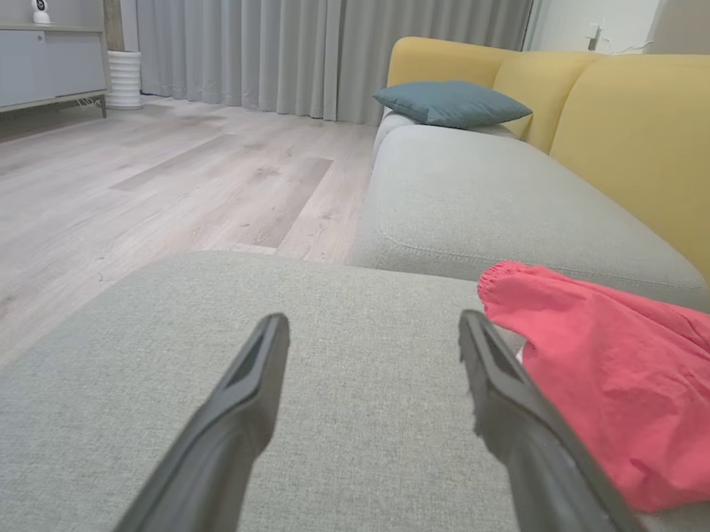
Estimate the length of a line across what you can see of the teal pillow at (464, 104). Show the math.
Real span ≈ 55.6 cm
Endpoints: (383, 104), (522, 104)
Span in the image = 522 - 383 = 139 px
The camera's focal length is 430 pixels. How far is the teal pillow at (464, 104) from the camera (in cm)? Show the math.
Depth = focal length * real span / span in the image = 430 * 55.6 / 139 = 172.0 cm
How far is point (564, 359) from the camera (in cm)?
24.3
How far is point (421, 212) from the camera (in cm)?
71.0
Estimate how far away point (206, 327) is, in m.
0.342
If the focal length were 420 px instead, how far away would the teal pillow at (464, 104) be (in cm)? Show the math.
Depth = focal length * real span / span in the image = 420 * 55.6 / 139 = 168.0 cm
